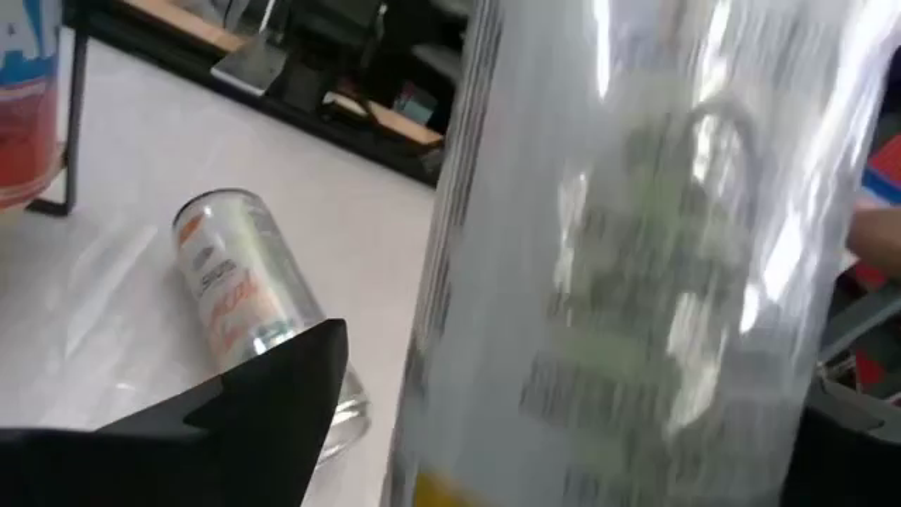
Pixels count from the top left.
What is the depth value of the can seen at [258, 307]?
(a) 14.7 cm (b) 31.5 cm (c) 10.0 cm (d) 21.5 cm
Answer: (d) 21.5 cm
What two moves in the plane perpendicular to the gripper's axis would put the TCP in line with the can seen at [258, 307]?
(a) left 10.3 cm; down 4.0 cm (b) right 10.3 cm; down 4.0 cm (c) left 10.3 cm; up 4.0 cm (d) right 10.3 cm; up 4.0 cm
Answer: (a) left 10.3 cm; down 4.0 cm
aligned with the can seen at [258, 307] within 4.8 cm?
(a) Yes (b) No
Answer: (b) No
